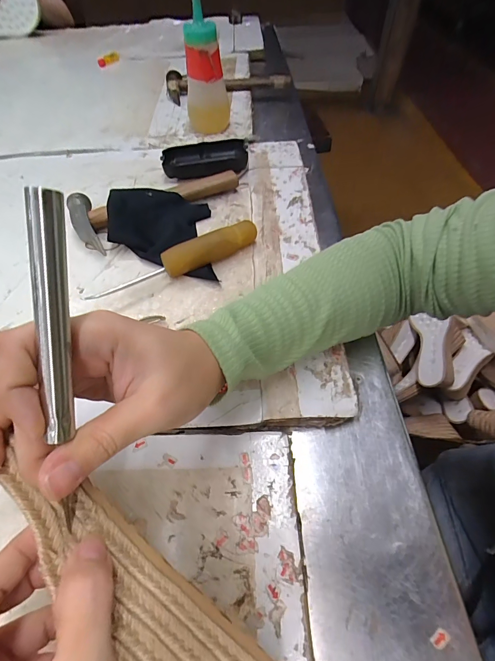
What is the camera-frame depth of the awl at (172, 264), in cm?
34.0
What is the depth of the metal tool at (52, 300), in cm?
13.5
